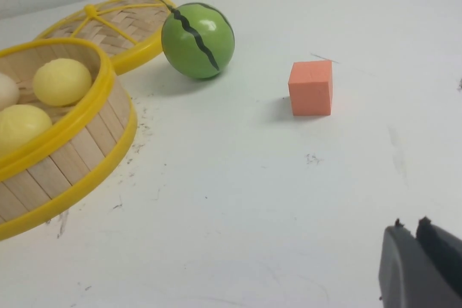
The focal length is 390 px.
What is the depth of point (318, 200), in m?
0.279
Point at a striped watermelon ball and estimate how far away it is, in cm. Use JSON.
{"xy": [198, 39], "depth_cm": 36.9}
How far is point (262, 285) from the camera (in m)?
0.242
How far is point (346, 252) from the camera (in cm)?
24.6
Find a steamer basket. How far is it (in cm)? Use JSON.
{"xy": [33, 182], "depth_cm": 30.0}
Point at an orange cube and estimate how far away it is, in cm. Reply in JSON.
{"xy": [310, 79], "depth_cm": 32.2}
